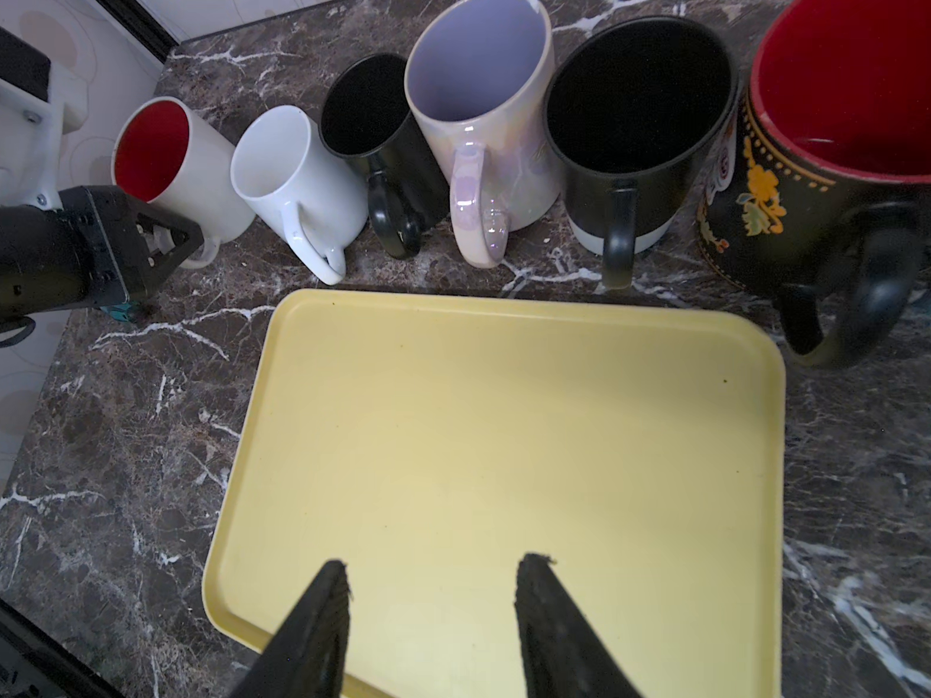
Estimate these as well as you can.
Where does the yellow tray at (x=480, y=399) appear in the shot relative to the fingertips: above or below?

The yellow tray at (x=480, y=399) appears above the fingertips in the shot.

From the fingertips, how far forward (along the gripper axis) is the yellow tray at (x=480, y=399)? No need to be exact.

0.18 m from the fingertips.

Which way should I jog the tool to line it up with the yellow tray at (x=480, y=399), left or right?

Easy: right.

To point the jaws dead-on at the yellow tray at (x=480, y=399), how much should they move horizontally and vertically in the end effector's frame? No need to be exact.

Shift 0.04 m right and 0.07 m down.

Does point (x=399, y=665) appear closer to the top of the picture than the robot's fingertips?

No.

